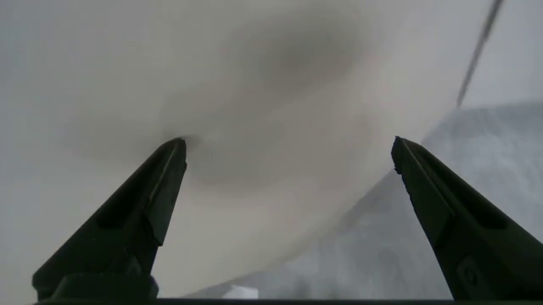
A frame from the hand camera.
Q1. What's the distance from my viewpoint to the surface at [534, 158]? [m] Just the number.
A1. 0.508

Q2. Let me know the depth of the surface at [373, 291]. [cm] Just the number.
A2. 58.3

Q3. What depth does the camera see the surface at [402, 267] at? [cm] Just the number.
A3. 56.9

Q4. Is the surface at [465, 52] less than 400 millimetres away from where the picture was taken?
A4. Yes.

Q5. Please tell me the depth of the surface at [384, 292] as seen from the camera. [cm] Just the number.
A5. 57.3

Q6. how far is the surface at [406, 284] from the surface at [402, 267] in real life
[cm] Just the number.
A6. 3.2

